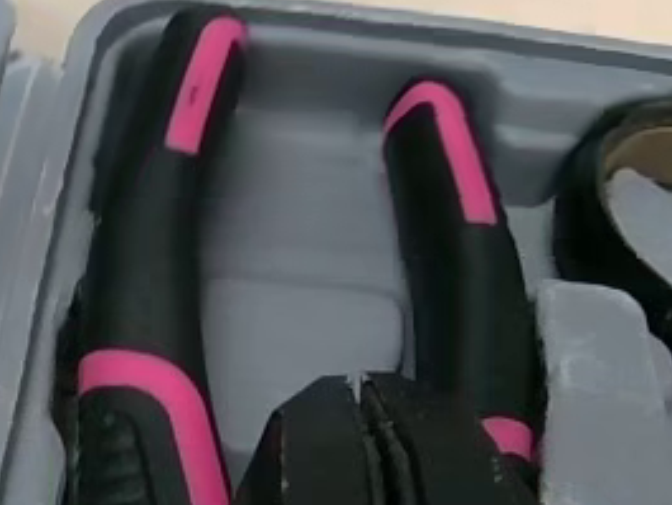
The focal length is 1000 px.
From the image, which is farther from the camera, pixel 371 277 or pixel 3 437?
pixel 371 277

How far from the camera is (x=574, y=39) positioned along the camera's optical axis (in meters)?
0.145

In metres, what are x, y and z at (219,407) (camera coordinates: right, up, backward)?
(-0.015, -0.019, -0.119)

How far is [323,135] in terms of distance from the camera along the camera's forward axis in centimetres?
14.9

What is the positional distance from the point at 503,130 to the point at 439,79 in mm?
12

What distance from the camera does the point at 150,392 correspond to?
3.88 inches

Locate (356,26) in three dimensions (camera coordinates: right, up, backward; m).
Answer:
(0.002, 0.031, -0.141)

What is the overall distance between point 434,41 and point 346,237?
30mm

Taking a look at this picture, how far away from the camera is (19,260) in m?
0.106

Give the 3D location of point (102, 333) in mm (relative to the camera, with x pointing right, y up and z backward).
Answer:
(-25, -9, -103)

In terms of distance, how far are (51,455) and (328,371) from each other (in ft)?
0.131

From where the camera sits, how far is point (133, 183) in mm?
116

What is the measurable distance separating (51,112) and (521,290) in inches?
2.41

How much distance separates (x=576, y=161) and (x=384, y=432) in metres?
0.075

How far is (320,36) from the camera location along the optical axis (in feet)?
0.462

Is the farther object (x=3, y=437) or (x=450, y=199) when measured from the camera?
(x=450, y=199)

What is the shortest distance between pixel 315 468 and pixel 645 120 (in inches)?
3.68

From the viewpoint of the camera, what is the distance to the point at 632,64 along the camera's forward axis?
146mm

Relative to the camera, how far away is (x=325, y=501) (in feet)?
0.219

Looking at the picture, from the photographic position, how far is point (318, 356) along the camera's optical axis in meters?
0.126
